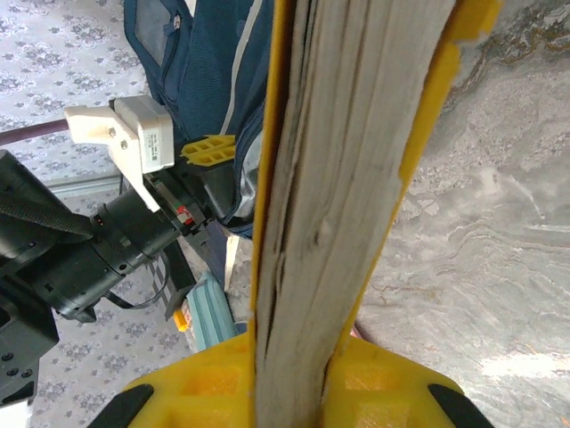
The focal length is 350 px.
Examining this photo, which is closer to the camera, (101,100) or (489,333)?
(489,333)

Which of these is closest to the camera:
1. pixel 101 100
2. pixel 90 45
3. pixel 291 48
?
pixel 291 48

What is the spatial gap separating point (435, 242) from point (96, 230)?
255 mm

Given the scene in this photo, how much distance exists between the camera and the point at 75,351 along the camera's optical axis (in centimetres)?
78.1

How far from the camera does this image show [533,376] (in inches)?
8.81

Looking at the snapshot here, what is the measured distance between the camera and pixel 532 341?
0.220 meters

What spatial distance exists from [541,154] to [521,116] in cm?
2.5

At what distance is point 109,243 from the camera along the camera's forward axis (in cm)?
26.1

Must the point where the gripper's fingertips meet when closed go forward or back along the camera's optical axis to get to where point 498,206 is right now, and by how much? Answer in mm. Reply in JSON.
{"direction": "forward", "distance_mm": 124}

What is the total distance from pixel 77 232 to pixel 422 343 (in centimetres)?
28.3

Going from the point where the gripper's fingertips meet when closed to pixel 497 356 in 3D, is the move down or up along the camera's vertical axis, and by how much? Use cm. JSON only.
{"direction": "down", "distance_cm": 6.3}

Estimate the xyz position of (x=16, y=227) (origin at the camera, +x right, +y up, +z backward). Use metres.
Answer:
(-0.172, -0.009, -0.220)

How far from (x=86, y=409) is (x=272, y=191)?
3.030ft

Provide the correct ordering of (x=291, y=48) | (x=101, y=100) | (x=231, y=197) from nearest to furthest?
(x=291, y=48) → (x=231, y=197) → (x=101, y=100)

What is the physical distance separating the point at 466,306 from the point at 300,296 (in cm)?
23.9

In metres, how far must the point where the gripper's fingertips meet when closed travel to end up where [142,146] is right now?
0.184

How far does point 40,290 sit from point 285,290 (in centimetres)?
26.5

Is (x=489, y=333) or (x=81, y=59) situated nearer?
(x=489, y=333)

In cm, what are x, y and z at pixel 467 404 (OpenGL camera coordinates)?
(3.0, -3.2, -5.8)

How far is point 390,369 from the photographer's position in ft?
0.228

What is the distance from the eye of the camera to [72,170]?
0.881 meters

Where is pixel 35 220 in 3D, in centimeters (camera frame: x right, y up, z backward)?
(-16.2, -0.4, -22.2)

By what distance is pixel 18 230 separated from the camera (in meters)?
0.221

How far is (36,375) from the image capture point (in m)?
0.256

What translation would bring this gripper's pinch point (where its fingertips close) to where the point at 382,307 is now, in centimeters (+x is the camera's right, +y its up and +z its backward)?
(8.7, -4.9, -22.3)

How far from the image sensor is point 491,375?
9.72 inches
